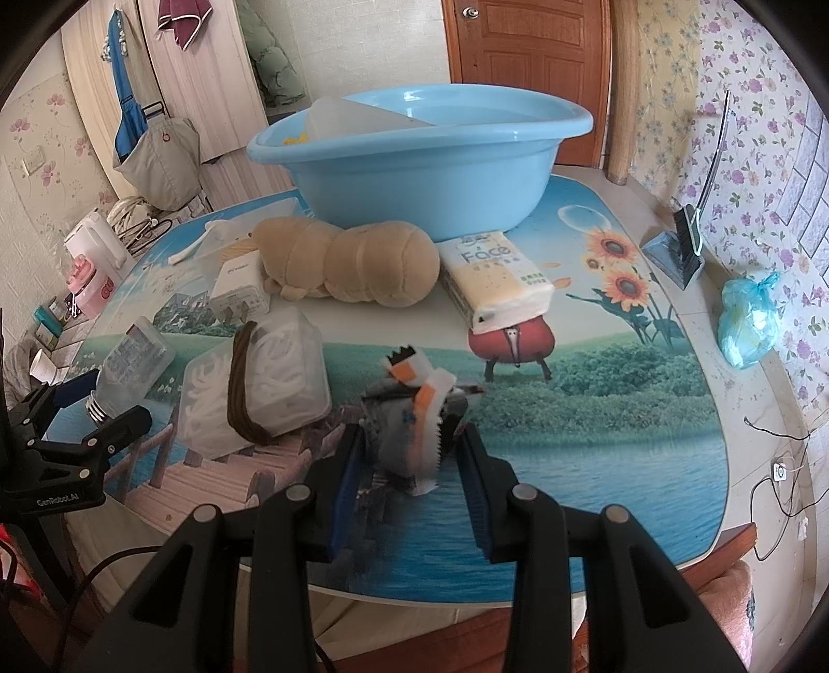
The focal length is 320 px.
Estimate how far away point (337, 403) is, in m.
0.144
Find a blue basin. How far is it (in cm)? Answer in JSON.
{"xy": [414, 171], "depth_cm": 13.5}
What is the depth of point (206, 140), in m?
0.669
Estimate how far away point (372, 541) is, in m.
0.105
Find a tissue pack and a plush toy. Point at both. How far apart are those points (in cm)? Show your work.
Tissue pack: pixel (492, 275), depth ≈ 15.2 cm
Plush toy: pixel (347, 264), depth ≈ 14.8 cm
Offset across the image ≈ 7.1 cm
Depth offset = 15.2 - 14.8 = 0.4 cm
Straight-line distance = sqrt(offset across the image^2 + depth offset^2) = sqrt(7.1^2 + 0.4^2) = 7.1 cm
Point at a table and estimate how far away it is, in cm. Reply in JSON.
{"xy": [647, 440], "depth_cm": 11.1}
